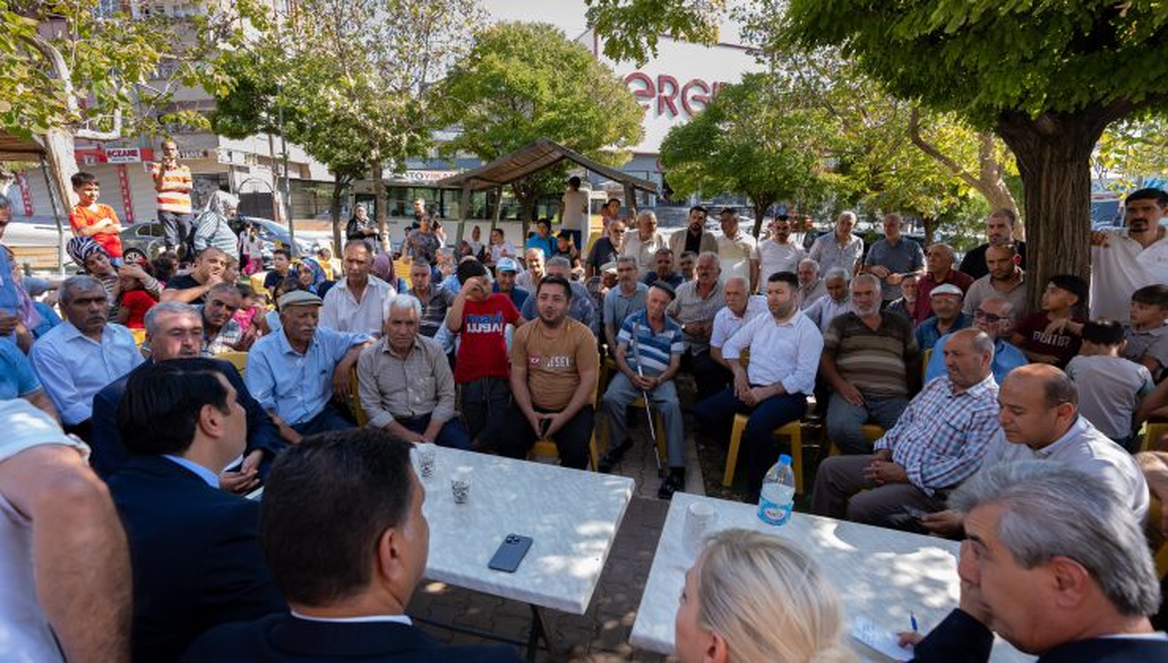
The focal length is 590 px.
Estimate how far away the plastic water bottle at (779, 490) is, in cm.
254.7
